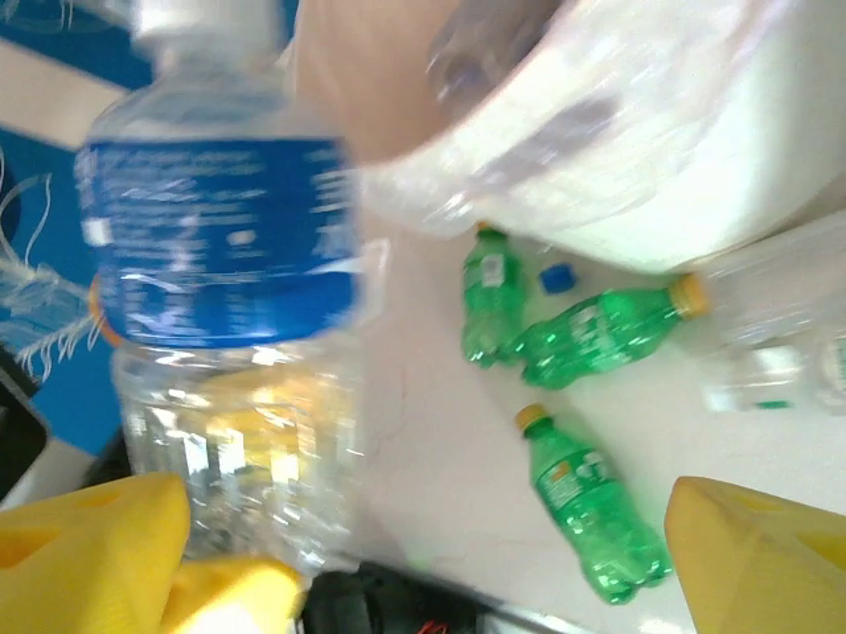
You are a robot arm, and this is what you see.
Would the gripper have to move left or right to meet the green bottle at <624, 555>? right
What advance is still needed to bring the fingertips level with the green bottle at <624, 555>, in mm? 178mm
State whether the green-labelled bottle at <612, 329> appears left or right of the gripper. right
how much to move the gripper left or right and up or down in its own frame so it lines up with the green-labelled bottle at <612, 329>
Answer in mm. right 139mm / down 110mm
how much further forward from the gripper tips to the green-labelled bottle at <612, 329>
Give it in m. 0.274m
